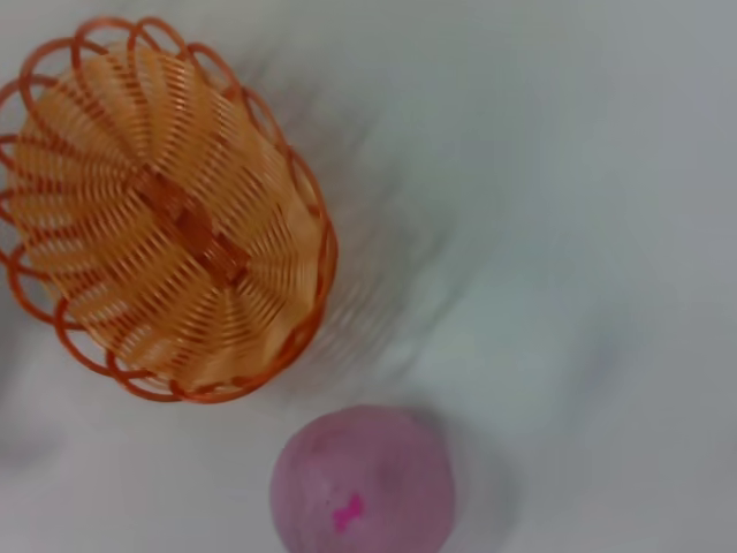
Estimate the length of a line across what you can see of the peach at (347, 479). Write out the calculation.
True span ≈ 6.5 cm
Opposite edges: (272, 479), (454, 479)
Span in the image = 454 - 272 = 182 px
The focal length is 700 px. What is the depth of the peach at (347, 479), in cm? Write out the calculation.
Distance = focal length · true span / span in the image = 700 · 6.5 / 182 = 25.0 cm
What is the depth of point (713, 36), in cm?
26.5
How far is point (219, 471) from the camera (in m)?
0.28
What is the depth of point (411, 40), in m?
0.30
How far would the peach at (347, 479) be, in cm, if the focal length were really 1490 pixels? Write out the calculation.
Distance = focal length · true span / span in the image = 1490 · 6.5 / 182 = 53.2 cm
